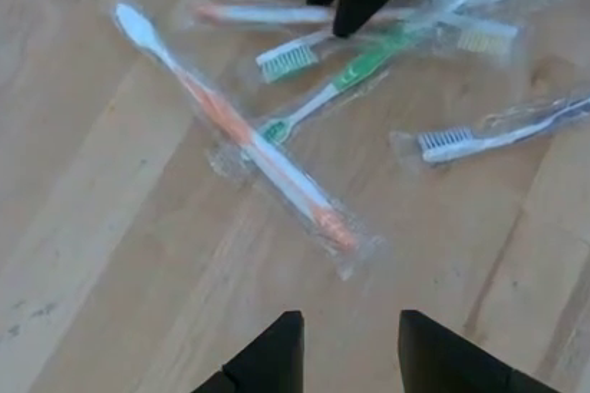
The gripper's remaining advance to be level with the green brush at (336, 81) is 0.19m.
Lining my fingers up with the orange-and-white brush at (237, 134) takes a sideways move of 0.05m left.
To line up on the green brush at (336, 81), the camera view shows the gripper should go up.
The fingertips would draw level with the orange-and-white brush at (237, 134) after a forward move of 0.17m.
